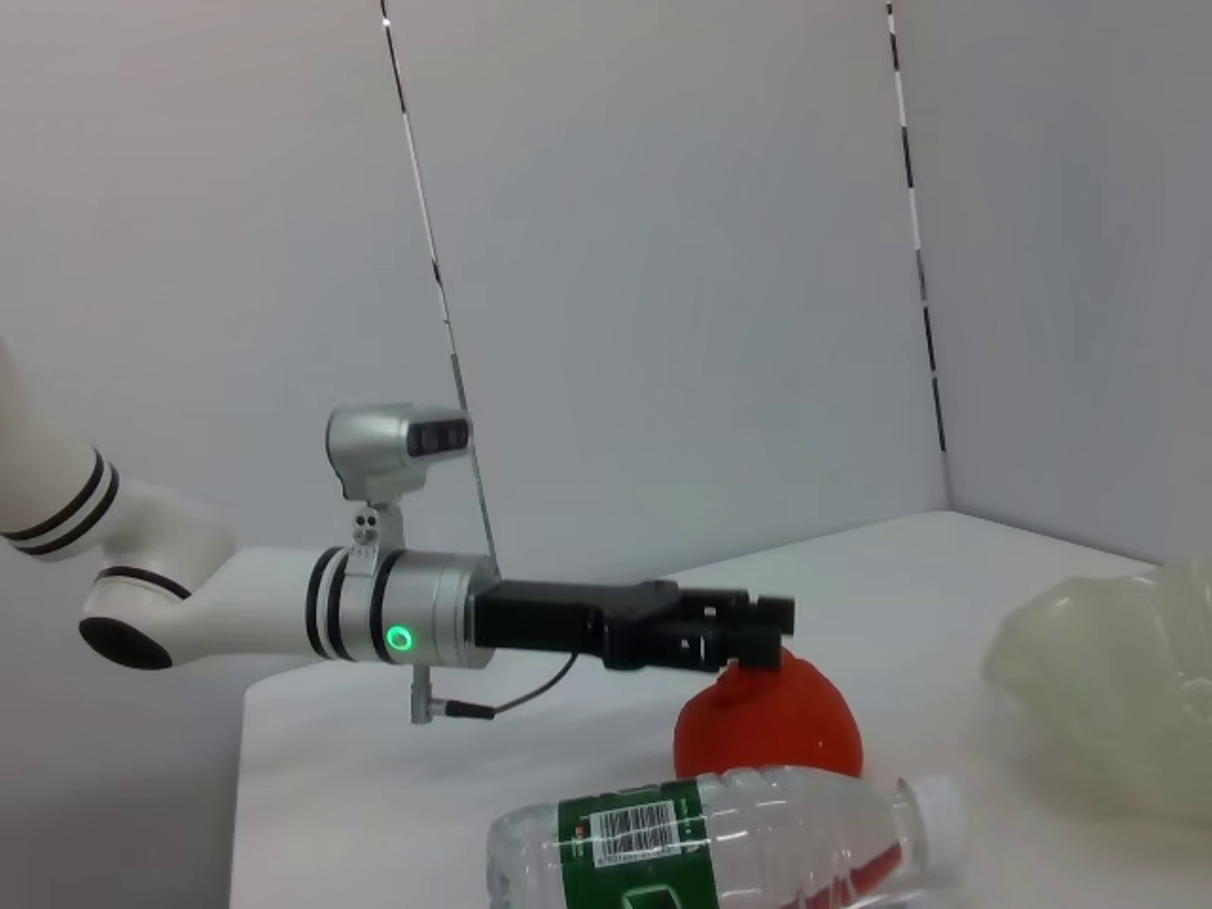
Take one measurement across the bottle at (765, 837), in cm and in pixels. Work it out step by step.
Actual span ≈ 18.0 cm
Edges: (489, 837), (964, 837)
Apparent span = 964 − 489 = 475 px
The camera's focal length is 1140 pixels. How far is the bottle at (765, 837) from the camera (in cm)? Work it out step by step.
Depth = focal length × actual span / apparent span = 1140 × 18.0 / 475 = 43.2 cm
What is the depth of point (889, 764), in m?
0.563
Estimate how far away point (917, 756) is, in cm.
56.5
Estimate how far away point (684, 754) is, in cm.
53.3
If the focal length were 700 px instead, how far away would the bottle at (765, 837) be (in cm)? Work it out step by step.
Depth = focal length × actual span / apparent span = 700 × 18.0 / 475 = 26.5 cm
